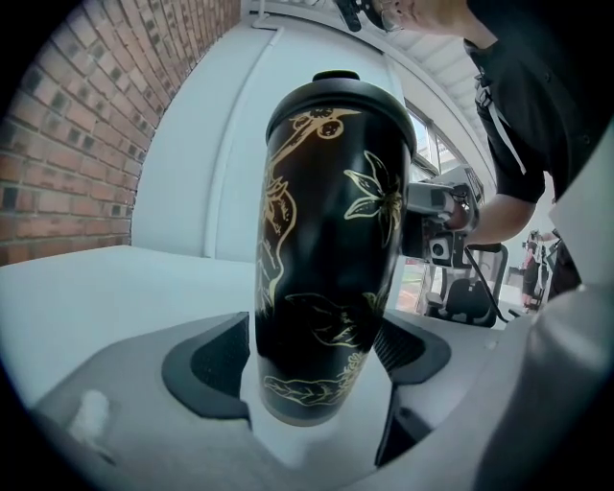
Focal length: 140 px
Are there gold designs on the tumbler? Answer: Yes, it has gold plant-like line drawings on it.
For this image, determine the depth of the black bottle near (331, 240). Measure in cm. Answer: About 6.5 centimetres
Pixel (204, 137) is it farther from camera than pixel (322, 139)? Answer yes or no. Answer: Yes
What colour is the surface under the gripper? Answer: A plain white surface
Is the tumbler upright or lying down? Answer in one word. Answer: Upright
